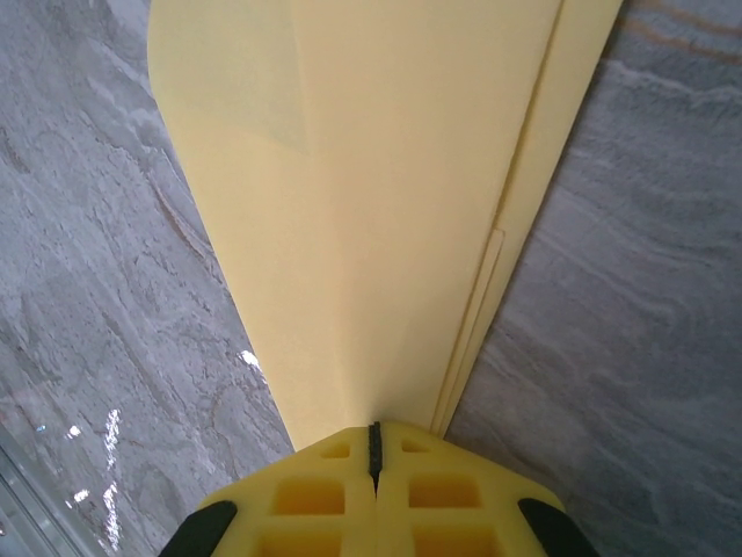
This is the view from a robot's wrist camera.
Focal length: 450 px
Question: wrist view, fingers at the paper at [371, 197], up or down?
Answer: Up.

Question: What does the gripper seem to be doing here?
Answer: It seems to be grasping or handling a flat, folded paper-like item.

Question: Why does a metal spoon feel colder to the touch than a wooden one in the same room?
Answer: Metal conducts heat away from your hand faster than wood does, so it feels colder even at the same temperature.

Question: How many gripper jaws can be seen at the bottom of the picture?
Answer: Two jaws

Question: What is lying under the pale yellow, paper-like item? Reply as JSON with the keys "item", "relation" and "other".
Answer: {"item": "grey marbled surface", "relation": "under", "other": "pale yellow paper-like item"}

